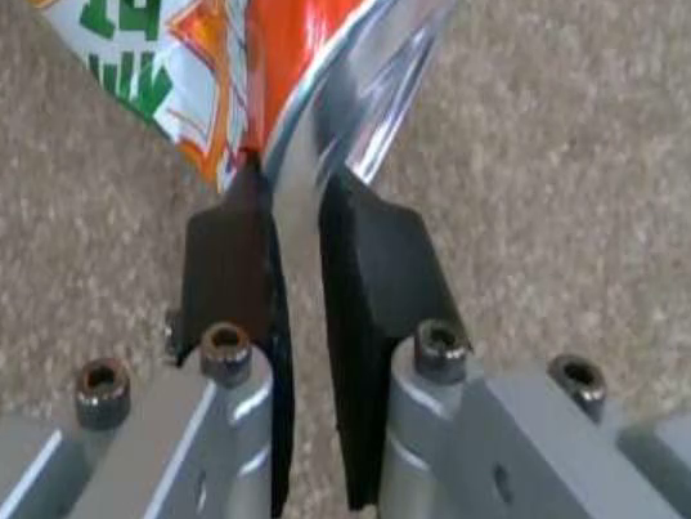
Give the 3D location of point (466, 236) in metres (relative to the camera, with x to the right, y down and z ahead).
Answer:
(0.036, -0.006, 0.205)

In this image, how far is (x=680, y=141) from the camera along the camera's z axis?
0.778 feet

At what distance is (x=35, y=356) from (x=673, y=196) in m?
0.207

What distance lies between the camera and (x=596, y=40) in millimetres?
240

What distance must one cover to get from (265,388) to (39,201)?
116 mm

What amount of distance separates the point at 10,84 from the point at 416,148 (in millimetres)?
129

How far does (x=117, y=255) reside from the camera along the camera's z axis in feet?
0.573

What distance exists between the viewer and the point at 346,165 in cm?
13.5

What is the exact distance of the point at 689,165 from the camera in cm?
23.5

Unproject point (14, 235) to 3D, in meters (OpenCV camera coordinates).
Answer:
(-0.094, -0.005, 0.166)

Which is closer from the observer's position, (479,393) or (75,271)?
(479,393)

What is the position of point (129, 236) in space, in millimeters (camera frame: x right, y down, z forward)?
(-64, -5, 177)

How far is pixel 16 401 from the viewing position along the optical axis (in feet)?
0.507

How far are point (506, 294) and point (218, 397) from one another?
0.450ft

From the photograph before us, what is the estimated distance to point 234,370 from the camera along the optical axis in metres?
0.088

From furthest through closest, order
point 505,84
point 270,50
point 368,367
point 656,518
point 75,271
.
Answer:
point 505,84, point 75,271, point 270,50, point 368,367, point 656,518

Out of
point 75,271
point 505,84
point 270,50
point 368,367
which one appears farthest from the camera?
point 505,84

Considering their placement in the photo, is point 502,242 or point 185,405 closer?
point 185,405

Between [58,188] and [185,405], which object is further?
[58,188]

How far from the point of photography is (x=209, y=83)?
0.497 ft

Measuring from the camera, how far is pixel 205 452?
0.258ft

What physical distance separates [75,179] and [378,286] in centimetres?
11.3
